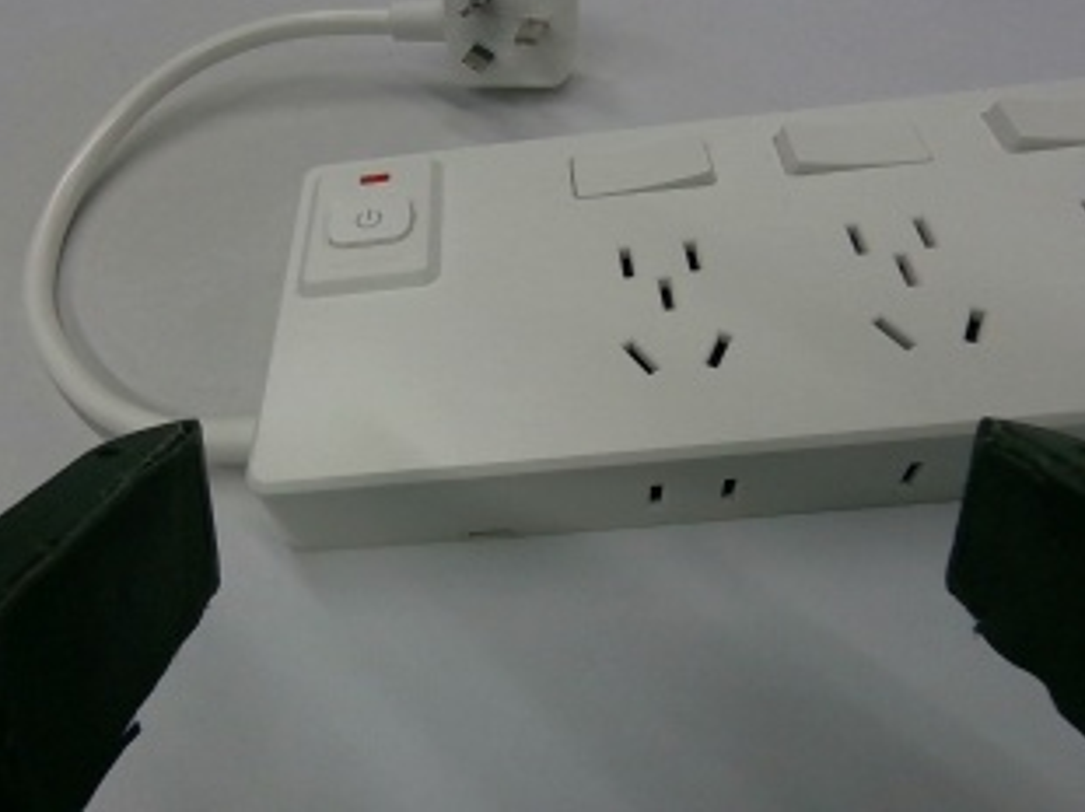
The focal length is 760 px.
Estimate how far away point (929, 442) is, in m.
0.12
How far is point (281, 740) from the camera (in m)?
0.13
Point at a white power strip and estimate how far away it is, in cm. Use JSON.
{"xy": [687, 323], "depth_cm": 13.9}
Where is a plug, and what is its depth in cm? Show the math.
Position in the image: (502, 19)
Edge pixels: (393, 29), (575, 29)
Apparent size = 575 − 393 = 182 px
True size ≈ 5.3 cm
Distance from the camera = focal length × true size ÷ apparent size = 760 × 5.3 ÷ 182 = 22.1 cm
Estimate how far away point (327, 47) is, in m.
0.26
